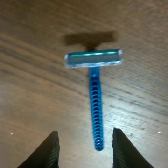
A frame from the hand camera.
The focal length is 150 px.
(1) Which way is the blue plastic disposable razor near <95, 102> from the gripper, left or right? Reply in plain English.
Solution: right
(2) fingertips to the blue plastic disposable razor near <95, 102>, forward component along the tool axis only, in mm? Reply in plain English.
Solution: 51 mm.
